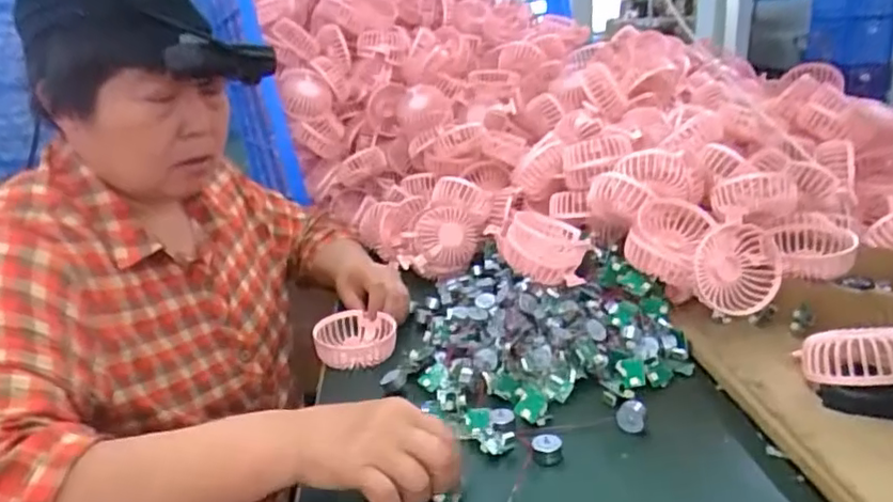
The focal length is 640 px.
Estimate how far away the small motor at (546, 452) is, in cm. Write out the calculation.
Edge pixels: (546, 433), (546, 466)
Physical span ≈ 2.6 cm
Span in the image = 466 - 433 = 33 px
Distance = focal length · physical span / span in the image = 640 · 2.6 / 33 = 50.4 cm
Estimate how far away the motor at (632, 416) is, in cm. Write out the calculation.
Edge pixels: (632, 399), (632, 434)
Physical span ≈ 3.0 cm
Span in the image = 434 - 399 = 35 px
Distance = focal length · physical span / span in the image = 640 · 3.0 / 35 = 54.9 cm
